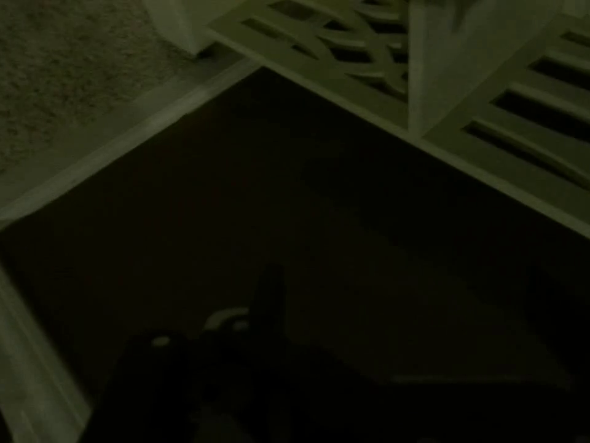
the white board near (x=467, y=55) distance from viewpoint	37.0 centimeters
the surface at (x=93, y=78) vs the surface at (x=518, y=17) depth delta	16.2 centimeters
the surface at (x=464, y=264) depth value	39.0 centimeters
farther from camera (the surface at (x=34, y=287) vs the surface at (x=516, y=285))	The surface at (x=34, y=287)
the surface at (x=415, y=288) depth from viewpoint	38.7 centimeters
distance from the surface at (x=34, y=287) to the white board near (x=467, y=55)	46.1 centimeters
